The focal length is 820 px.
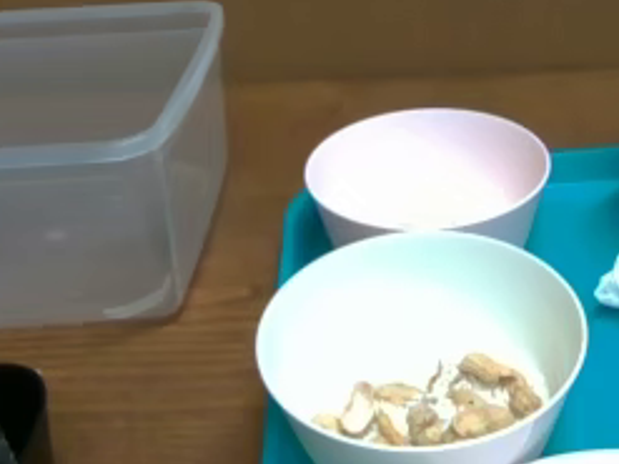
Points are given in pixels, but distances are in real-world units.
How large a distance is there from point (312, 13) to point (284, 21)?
21 mm

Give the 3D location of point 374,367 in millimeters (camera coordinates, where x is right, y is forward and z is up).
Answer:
(27, 323, -53)

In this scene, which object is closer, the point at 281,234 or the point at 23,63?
the point at 281,234

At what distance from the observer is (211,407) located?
0.343 metres

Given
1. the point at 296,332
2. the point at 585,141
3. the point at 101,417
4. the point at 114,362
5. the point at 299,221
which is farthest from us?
the point at 585,141

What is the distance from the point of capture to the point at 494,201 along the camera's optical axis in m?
0.416

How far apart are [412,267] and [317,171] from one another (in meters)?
0.082

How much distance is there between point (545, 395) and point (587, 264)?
0.107 meters

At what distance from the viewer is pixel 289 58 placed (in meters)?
0.604

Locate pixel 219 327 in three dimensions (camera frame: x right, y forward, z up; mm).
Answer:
(-40, 385, -43)

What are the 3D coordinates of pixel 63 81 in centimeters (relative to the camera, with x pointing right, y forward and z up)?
(-14.5, 50.3, 9.1)

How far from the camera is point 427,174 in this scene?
0.422m

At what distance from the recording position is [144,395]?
0.354 meters

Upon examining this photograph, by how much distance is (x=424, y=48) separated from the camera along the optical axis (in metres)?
0.589

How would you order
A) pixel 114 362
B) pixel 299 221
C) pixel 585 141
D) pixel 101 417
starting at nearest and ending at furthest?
pixel 101 417 → pixel 114 362 → pixel 299 221 → pixel 585 141

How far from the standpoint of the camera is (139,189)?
1.132 feet

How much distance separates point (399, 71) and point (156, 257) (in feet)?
0.970

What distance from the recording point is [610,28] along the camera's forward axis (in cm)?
56.5

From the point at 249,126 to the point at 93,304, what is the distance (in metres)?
0.202

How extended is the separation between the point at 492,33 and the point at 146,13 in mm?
249

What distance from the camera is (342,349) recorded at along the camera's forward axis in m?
0.321

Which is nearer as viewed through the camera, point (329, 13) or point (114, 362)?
point (114, 362)
